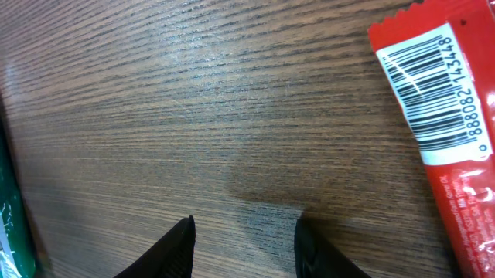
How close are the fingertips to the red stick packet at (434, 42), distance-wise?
roughly 81 mm
